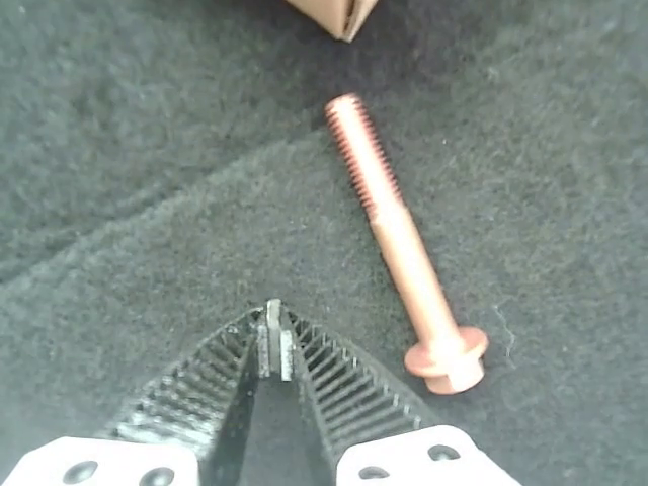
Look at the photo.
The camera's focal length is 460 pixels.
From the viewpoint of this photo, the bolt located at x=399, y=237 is 0.148 m away.
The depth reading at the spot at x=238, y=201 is 0.155 m.
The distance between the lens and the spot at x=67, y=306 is 0.161 m.
